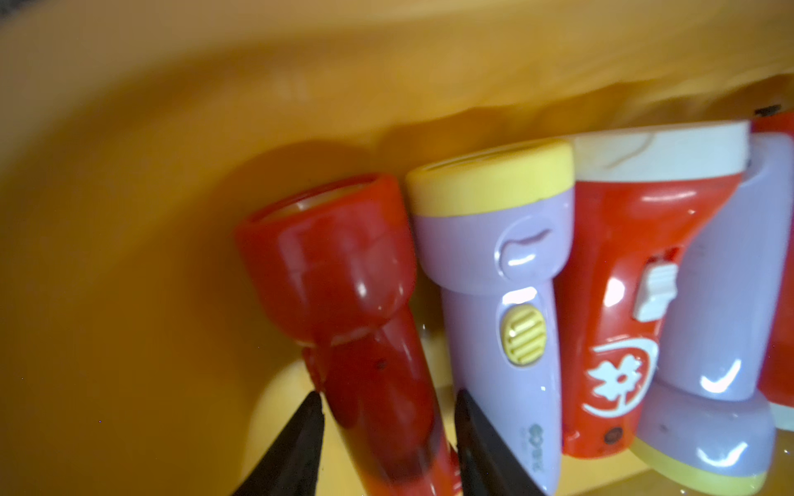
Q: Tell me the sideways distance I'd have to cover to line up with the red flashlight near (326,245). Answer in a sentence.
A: To line the gripper up with the red flashlight near (326,245), it needs to move 1.4 centimeters to the left.
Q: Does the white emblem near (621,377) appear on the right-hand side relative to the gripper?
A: yes
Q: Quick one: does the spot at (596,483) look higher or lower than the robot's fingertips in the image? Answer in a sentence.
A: The spot at (596,483) is lower in the image.
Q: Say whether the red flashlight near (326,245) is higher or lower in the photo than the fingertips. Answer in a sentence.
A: The red flashlight near (326,245) is higher in the photo.
